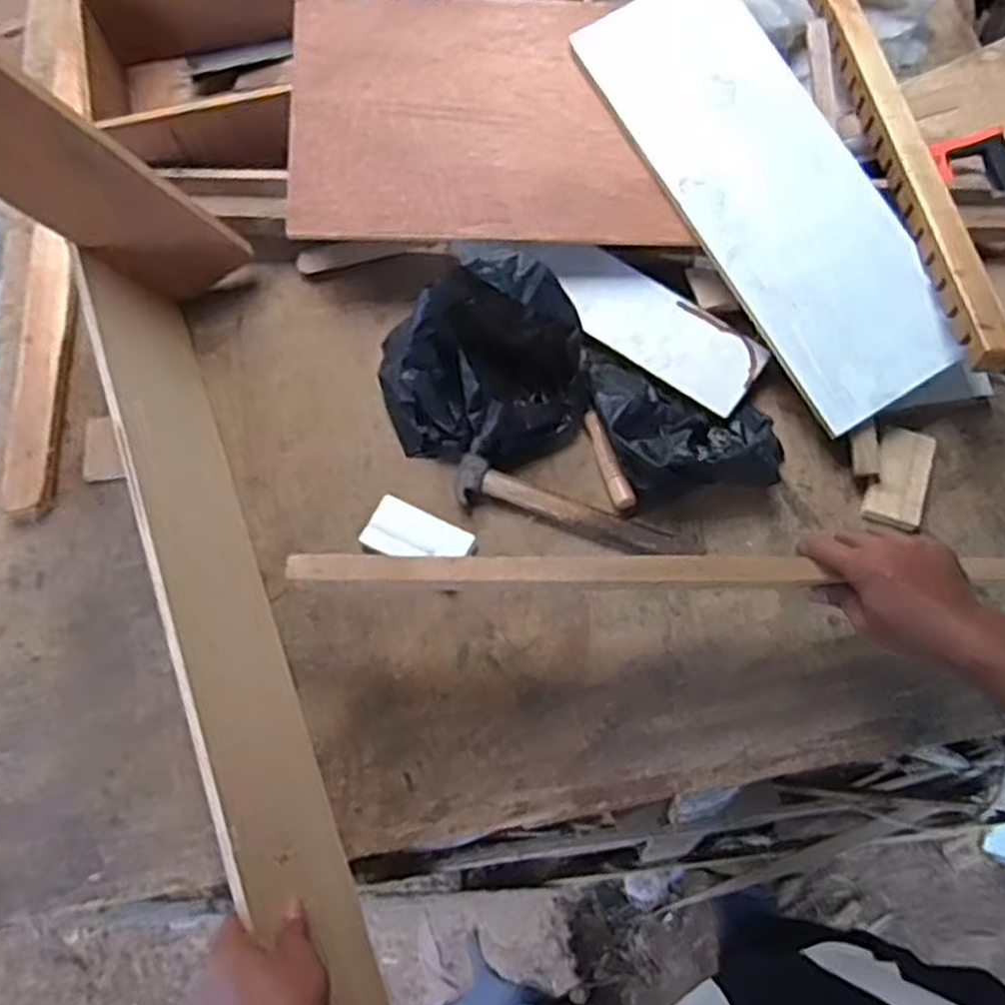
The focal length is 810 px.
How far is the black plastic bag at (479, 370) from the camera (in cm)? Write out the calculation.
Opposite edges: (503, 255), (505, 470)
Real span ≈ 21.2 cm
Span in the image = √((505 - 503)² + (470 - 255)²) = 215 px
Depth = focal length × real span / span in the image = 810 × 21.2 / 215 = 79.9 cm
